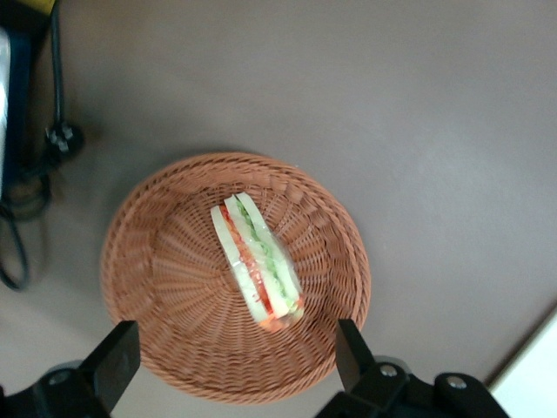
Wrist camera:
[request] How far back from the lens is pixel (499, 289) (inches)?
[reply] 16.3 in
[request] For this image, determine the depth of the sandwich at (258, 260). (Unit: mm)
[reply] 321 mm
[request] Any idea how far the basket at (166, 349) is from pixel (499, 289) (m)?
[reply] 0.415 m
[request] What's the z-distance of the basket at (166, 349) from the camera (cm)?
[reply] 40.9 cm
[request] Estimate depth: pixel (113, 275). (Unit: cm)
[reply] 36.9 cm
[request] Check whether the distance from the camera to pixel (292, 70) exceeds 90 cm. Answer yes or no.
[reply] no
